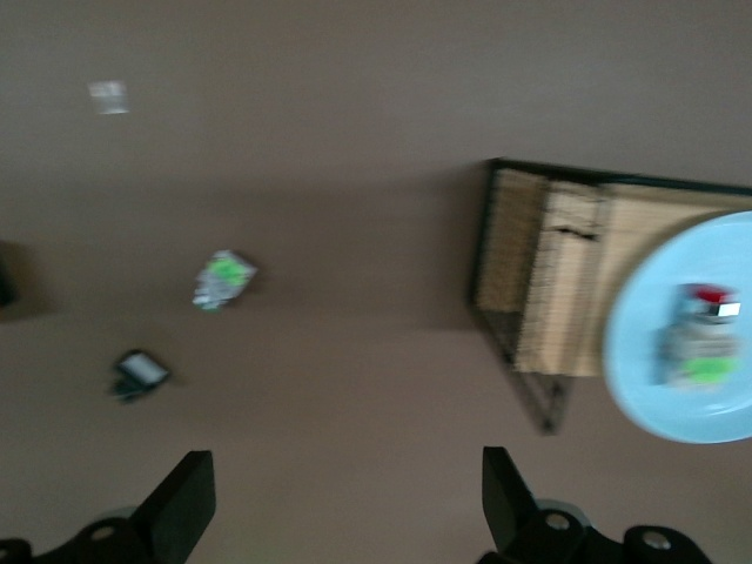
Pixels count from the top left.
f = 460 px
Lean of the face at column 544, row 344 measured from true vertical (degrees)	76 degrees
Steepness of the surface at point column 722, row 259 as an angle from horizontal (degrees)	11 degrees
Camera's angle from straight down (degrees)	17 degrees
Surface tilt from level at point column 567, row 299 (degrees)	9 degrees
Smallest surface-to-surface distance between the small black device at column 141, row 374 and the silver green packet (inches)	4 inches
